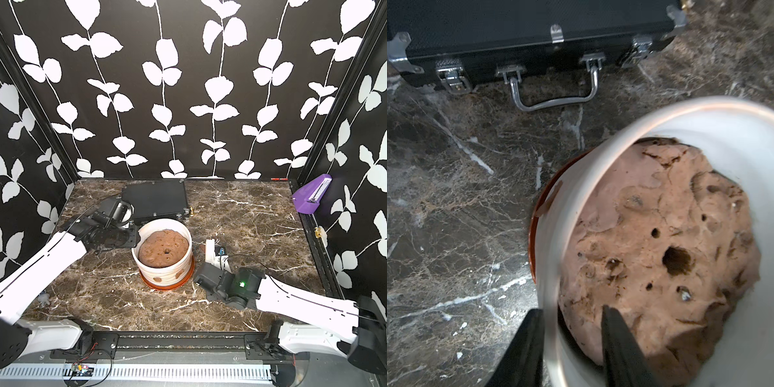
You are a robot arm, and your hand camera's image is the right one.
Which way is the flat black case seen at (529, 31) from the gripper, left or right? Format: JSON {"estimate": "left"}
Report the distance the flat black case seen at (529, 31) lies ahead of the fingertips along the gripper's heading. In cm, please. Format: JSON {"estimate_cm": 19.2}
